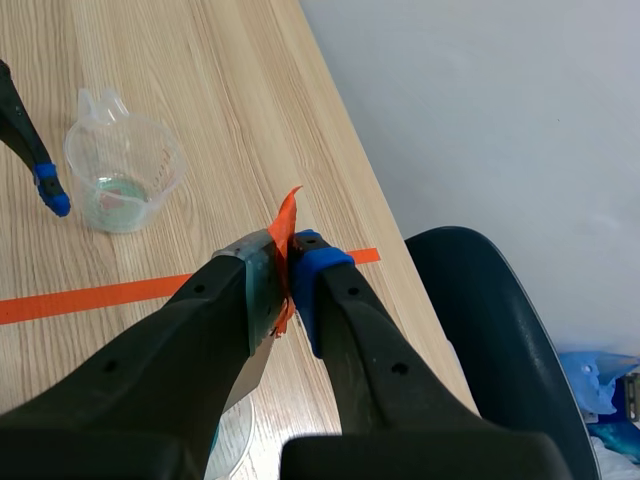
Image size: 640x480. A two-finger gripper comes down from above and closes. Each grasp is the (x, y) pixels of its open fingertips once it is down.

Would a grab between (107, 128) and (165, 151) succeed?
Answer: No

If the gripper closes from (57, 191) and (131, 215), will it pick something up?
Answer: No

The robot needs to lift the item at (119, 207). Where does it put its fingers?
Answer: [[43, 169], [95, 181]]

